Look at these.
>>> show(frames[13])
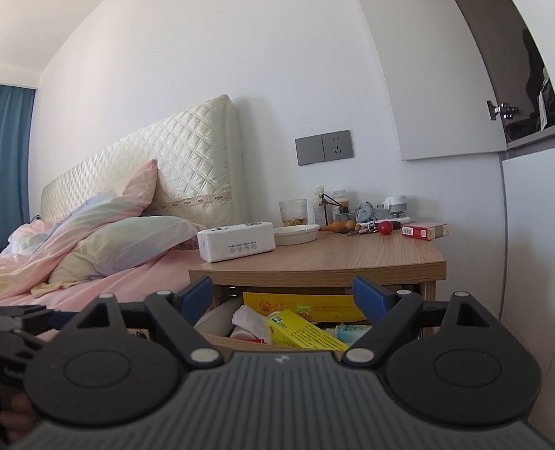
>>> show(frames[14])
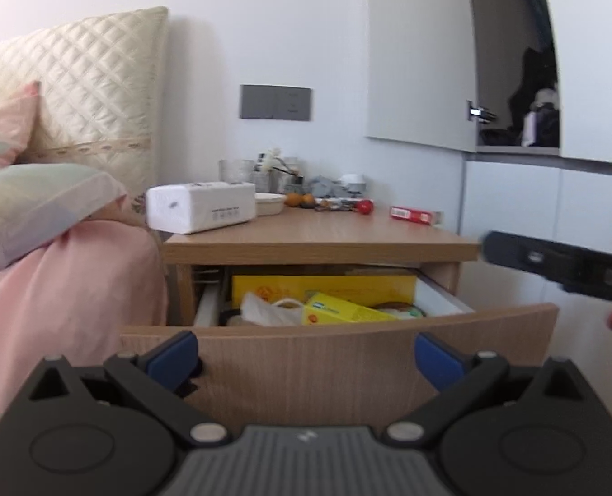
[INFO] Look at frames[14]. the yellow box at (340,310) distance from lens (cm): 36.4
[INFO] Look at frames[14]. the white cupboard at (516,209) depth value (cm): 68.7
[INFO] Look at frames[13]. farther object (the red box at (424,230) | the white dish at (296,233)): white dish
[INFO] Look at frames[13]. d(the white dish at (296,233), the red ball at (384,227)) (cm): 18.7
